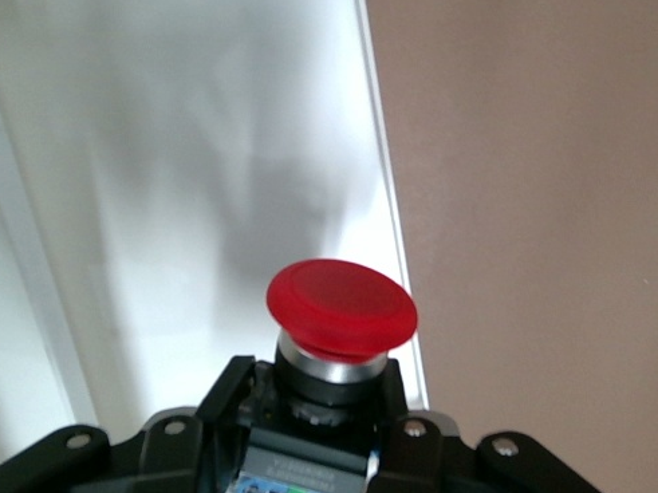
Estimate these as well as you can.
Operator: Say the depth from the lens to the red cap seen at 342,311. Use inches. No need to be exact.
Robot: 5 in or so.
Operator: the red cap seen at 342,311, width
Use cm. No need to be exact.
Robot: My estimate is 4 cm.
